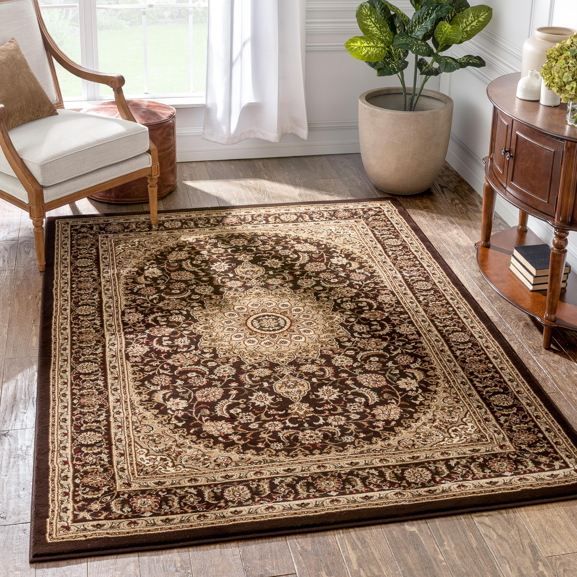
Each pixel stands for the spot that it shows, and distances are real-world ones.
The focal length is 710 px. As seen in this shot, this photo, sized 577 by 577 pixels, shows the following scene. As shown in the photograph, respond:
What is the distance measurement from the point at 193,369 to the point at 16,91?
1790mm

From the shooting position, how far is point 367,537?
2117mm

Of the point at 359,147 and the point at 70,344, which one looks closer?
the point at 70,344

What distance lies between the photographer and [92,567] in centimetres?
200

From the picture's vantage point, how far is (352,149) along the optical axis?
16.3 ft

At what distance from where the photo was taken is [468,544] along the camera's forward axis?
6.89ft

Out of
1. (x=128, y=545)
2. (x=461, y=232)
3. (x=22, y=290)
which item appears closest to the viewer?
(x=128, y=545)

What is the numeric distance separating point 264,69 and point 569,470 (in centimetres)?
308

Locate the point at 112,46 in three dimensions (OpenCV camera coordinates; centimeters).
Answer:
(-116, -160, 468)

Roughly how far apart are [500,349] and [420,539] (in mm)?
1090

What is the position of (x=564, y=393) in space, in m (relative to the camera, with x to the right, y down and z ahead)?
(1.06, 0.40, 2.72)

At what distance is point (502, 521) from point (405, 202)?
7.78 feet

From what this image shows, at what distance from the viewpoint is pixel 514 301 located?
308cm

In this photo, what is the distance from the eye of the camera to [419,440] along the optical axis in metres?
2.46

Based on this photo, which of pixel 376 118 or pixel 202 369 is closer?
pixel 202 369

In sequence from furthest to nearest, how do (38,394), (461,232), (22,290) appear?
(461,232), (22,290), (38,394)

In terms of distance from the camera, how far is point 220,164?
15.5 ft

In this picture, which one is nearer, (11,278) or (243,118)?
(11,278)

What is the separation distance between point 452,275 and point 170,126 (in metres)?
1.80

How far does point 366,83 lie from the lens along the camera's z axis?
481 cm

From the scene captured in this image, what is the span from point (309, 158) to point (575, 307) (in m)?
2.32

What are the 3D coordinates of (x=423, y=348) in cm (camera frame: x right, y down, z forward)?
(56, 25, 296)

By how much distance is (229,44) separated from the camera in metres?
4.32
